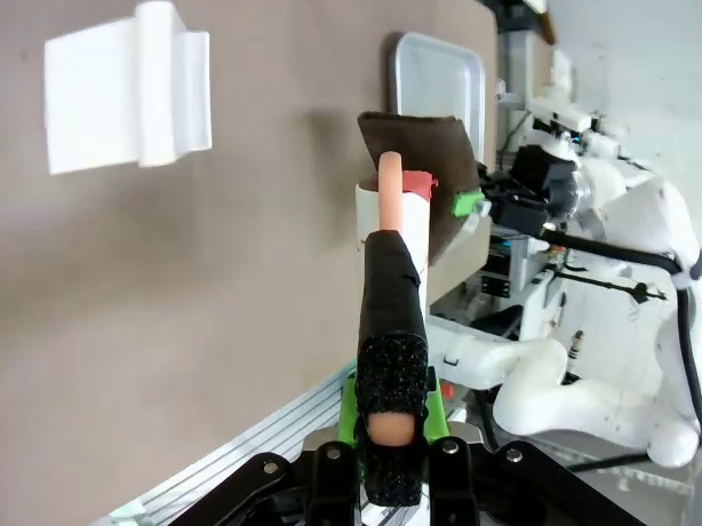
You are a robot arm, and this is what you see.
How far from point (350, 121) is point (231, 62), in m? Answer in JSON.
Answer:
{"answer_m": 0.186}
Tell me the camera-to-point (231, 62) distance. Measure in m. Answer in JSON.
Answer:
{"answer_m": 0.353}
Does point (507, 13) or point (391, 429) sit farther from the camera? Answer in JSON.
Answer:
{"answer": "point (507, 13)"}
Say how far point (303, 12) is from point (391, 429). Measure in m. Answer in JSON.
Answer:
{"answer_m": 0.442}
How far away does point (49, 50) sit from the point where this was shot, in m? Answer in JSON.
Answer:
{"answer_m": 0.218}
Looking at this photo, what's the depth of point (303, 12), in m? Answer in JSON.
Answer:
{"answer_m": 0.401}
